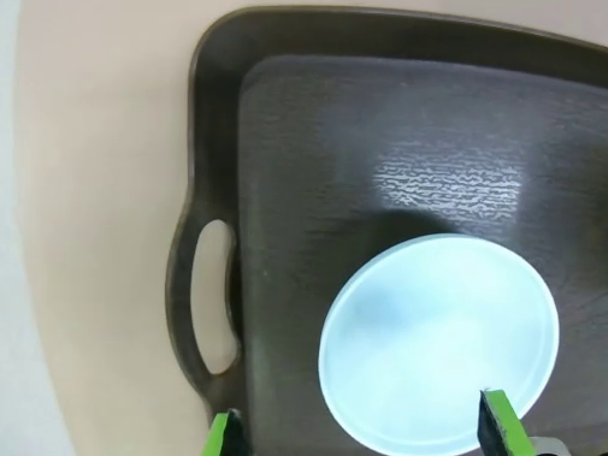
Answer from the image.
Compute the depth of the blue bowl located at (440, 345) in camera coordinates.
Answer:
8.4 inches.
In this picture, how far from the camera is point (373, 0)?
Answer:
7.8 inches.
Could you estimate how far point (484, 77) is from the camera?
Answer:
8.3 inches.
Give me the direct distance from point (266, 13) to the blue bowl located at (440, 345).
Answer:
7.4 inches.
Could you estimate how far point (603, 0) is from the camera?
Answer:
7.8 inches.
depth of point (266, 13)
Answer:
7.5 inches.
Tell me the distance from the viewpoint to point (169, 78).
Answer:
8.0 inches.
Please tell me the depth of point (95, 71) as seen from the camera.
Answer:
7.7 inches.
